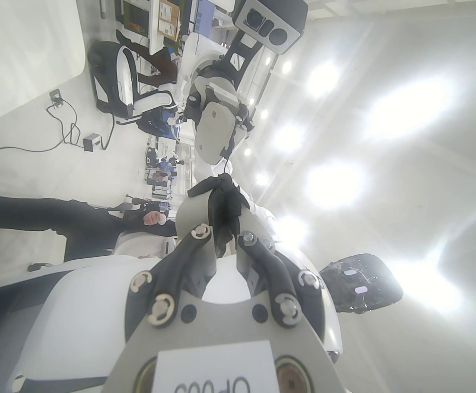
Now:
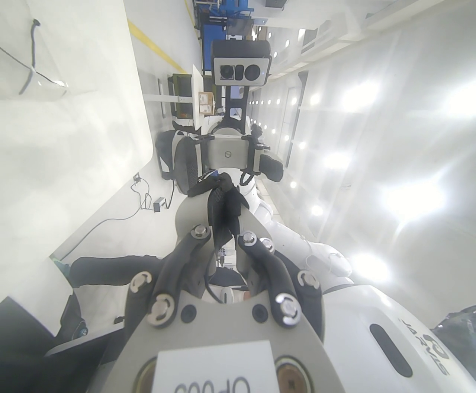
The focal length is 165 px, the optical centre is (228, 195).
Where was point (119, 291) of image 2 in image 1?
[34, 237]
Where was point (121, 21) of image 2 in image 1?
out of view
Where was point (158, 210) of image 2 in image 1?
[90, 149]
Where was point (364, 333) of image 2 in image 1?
hidden
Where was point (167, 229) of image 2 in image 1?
[102, 174]
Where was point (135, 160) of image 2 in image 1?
[56, 66]
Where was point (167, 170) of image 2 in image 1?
[105, 100]
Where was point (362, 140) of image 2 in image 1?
[313, 124]
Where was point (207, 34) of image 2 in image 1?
out of view
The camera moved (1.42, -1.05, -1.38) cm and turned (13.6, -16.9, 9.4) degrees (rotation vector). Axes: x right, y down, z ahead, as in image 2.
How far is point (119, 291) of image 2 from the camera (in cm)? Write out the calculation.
Same point in image 1: (34, 237)
Lens distortion: small
Without the rotation = (34, 237) rotated by (-13.6, 16.9, -9.4) degrees = (120, 290)
Disparity in x = 120 − 119 = 1 px, too small to triangulate
Estimated depth ≈ 144.1 cm
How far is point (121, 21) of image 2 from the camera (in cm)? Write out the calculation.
Same point in image 1: out of view, so can't triangulate
Estimated depth ≈ 36.9 cm
